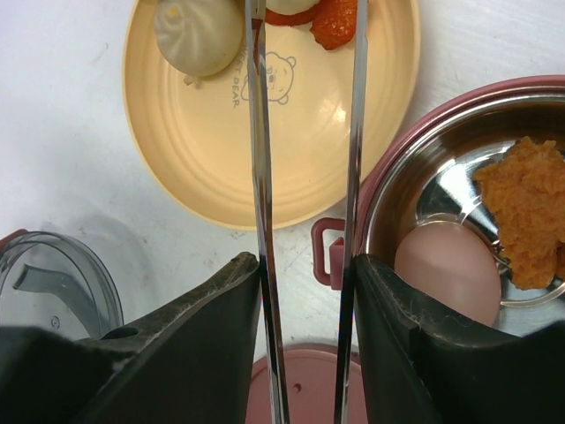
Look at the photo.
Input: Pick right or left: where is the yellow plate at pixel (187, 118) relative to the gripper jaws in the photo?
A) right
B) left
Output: B
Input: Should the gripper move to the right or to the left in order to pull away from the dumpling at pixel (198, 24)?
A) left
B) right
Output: B
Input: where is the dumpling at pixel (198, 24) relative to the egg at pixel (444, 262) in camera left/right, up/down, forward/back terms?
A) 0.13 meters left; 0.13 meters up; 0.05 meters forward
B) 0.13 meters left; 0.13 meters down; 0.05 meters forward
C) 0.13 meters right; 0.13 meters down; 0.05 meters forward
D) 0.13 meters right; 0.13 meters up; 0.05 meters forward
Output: A
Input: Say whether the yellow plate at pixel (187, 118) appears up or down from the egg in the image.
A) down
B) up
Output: B
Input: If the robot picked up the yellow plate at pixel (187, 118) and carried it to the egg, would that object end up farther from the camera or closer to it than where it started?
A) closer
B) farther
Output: A
